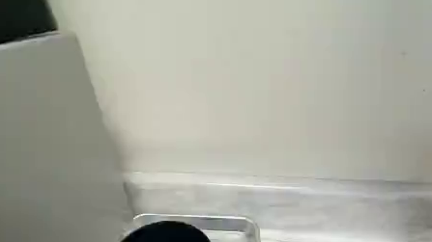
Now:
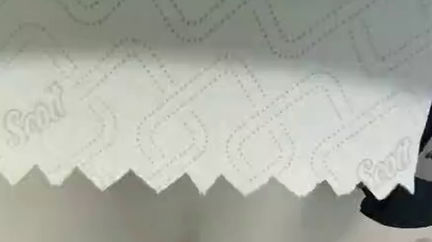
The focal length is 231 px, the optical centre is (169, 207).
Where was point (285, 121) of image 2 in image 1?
out of view
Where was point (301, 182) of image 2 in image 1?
out of view
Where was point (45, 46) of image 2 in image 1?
out of view
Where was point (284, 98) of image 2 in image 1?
out of view
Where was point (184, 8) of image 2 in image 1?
out of view
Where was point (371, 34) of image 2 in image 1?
out of view
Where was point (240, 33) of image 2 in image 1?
out of view
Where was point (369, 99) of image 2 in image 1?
out of view
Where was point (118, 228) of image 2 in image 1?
[364, 102]
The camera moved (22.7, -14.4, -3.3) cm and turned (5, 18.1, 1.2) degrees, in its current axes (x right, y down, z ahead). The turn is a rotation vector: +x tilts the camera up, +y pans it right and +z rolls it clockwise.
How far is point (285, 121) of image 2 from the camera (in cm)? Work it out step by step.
Same point in image 1: out of view, so can't triangulate
Depth ≈ 10.3 cm
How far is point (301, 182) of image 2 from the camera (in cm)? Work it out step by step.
Same point in image 1: out of view, so can't triangulate
Depth ≈ 10.7 cm
